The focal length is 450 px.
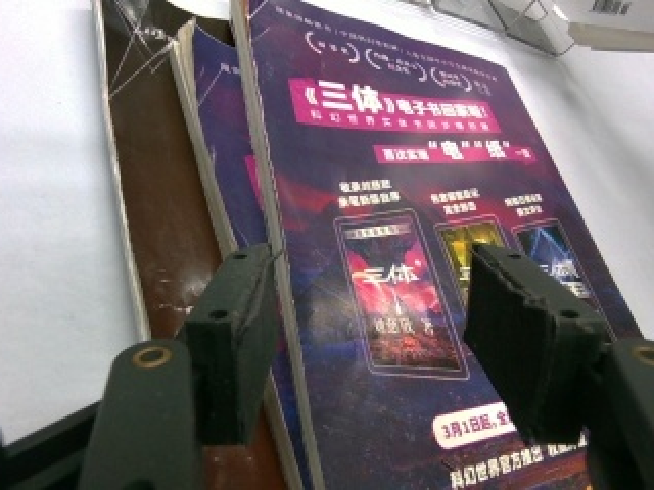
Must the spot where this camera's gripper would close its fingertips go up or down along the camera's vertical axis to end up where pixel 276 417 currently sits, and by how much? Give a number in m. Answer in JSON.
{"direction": "down", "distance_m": 0.044}

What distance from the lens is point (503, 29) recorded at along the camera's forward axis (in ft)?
1.184

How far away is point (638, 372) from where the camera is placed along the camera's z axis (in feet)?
0.200

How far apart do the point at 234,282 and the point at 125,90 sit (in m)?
0.121

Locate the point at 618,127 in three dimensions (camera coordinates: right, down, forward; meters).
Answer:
(0.260, -0.105, 0.387)

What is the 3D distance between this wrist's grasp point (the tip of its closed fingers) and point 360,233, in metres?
0.057

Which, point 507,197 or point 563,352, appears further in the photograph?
point 507,197

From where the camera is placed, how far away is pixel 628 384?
0.059m

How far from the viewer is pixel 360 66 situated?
0.218 meters

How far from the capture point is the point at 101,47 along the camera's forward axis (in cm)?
16.9

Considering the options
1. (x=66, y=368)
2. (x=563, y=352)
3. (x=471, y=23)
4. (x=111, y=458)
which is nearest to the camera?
(x=111, y=458)

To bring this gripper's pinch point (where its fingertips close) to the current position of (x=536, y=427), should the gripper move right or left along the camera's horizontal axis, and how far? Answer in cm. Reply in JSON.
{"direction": "right", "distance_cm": 2.4}

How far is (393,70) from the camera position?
0.751 ft

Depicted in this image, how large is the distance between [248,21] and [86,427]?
180mm

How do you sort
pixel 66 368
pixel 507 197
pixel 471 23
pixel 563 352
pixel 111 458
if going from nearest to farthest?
pixel 111 458 < pixel 563 352 < pixel 66 368 < pixel 507 197 < pixel 471 23

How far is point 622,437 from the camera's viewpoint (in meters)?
0.062

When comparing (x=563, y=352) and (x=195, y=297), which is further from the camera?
(x=195, y=297)

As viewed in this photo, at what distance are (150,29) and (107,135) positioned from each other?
5.5 centimetres

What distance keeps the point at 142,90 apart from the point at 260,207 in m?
0.066

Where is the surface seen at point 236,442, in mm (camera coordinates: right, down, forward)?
(-15, 33, 74)

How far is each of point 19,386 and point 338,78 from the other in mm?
168

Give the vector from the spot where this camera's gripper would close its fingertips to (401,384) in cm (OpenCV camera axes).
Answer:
(1.2, 3.8, 3.2)

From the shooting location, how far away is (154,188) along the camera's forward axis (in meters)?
0.155

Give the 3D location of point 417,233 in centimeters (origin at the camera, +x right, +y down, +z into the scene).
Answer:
(3.8, -0.5, 18.2)

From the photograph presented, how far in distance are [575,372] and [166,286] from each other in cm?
11.3

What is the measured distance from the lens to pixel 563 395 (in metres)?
0.074
